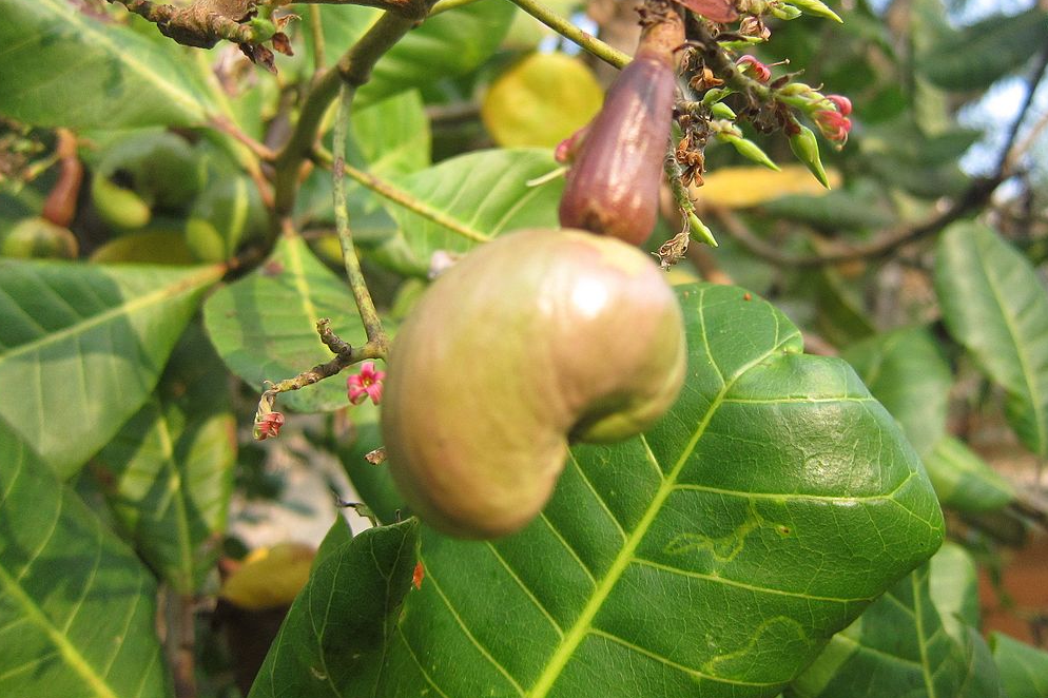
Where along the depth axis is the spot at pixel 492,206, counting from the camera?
The distance from the camera to the spot at pixel 492,206 is 9.3 inches.
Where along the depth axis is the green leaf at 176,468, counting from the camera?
The distance from the camera to the green leaf at 176,468 is 10.1 inches.
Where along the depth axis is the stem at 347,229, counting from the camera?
The distance from the camera to the stem at 347,229 is 7.4 inches.
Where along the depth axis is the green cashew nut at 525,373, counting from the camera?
The distance from the camera to the green cashew nut at 525,373 is 5.6 inches.
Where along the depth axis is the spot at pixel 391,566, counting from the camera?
The distance from the camera to the spot at pixel 391,566 is 6.9 inches.
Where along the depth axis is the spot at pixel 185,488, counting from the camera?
The distance from the camera to the spot at pixel 185,488 is 10.1 inches.
